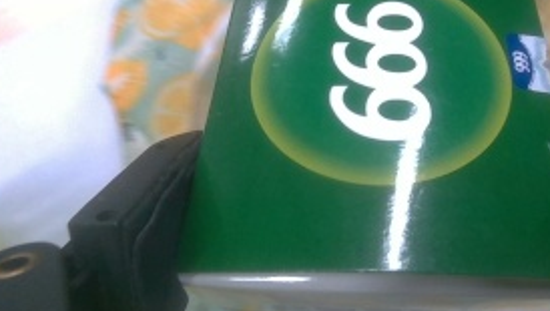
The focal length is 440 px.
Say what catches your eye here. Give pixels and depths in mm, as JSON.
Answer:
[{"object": "green box", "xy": [388, 129], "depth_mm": 73}]

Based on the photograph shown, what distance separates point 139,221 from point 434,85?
5.4 centimetres

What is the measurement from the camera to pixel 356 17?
84 mm

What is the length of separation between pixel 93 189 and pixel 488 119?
241 millimetres

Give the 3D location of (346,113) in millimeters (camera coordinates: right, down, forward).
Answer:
(13, -7, 76)

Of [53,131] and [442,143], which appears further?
[53,131]

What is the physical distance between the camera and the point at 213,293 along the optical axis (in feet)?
0.250

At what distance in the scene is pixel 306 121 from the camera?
7.7 cm

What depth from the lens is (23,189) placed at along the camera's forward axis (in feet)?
0.872

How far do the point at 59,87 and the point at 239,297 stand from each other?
0.269m

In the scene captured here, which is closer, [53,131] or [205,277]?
[205,277]

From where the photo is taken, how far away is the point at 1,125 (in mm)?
286

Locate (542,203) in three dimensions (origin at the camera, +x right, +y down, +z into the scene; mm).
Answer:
(42, 8, 65)

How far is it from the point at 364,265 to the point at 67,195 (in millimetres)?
237

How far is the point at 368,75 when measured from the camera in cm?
7.8

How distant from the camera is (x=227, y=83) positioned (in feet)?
0.275

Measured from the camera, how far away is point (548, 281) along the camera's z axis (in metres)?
0.061

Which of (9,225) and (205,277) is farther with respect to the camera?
(9,225)
